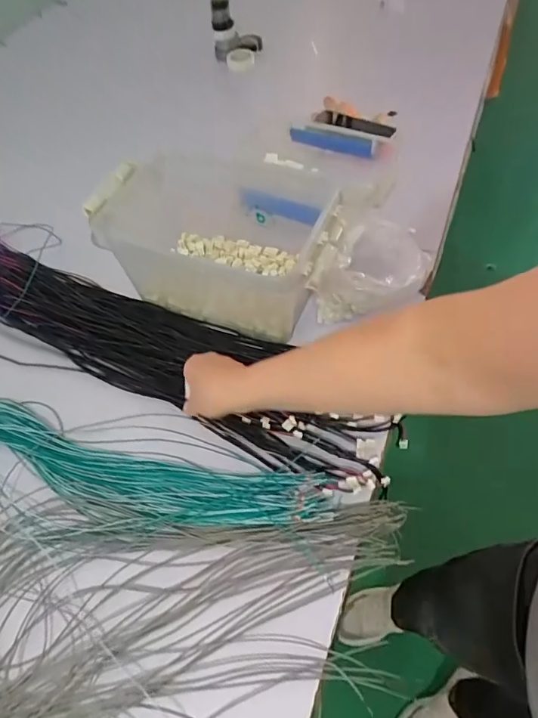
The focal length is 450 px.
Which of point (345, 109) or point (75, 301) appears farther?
point (345, 109)

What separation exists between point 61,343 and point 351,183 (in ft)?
1.93

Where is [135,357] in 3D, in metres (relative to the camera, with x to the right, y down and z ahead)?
(-0.167, -0.002, 0.570)

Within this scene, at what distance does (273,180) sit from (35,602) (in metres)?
0.55

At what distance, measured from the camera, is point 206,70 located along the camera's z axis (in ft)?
3.17

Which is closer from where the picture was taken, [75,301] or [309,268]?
[309,268]

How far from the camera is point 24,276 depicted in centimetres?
64.3

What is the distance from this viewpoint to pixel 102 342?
1.907 feet

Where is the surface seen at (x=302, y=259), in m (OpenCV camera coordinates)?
(0.039, -0.116, 0.529)

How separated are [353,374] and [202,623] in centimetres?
27.9

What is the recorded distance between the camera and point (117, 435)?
541 millimetres

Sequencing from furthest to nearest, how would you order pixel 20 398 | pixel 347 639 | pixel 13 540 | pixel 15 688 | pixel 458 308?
pixel 347 639
pixel 20 398
pixel 13 540
pixel 15 688
pixel 458 308

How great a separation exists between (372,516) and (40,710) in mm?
344

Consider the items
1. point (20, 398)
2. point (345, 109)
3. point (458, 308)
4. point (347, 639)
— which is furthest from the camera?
point (347, 639)

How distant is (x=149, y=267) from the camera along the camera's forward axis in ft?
1.80

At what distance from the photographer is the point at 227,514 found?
0.48 meters

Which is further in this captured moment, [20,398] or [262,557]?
[20,398]

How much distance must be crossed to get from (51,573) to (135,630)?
106 millimetres

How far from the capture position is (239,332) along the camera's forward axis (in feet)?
1.97

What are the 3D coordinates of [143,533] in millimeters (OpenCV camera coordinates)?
(-130, 182, 473)

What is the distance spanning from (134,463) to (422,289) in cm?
43.5

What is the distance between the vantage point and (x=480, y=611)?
1.755 feet

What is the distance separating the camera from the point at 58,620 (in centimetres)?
43.3
